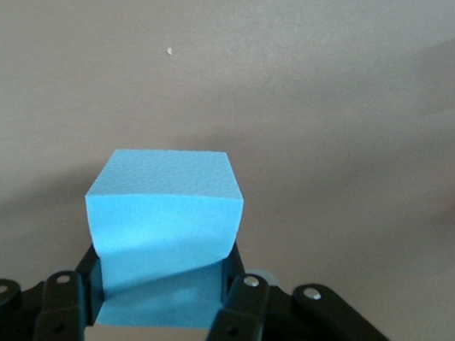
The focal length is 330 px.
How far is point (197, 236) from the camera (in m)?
0.127
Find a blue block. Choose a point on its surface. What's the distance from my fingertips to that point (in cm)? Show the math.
Where the fingertips would meet: pixel (165, 264), depth ≈ 16.4 cm
Blue block: pixel (165, 208), depth ≈ 12.4 cm
Ahead = object depth - fingertip depth = 12.4 - 16.4 = -4.0 cm
Right of the fingertips ≈ 0.2 cm
Down from the fingertips ≈ -3.7 cm
Distance = √(ahead² + right² + down²) = √((-4.0)² + 0.2² + (-3.7)²) = 5.5 cm
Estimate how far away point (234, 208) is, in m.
0.125
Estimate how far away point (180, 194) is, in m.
0.124
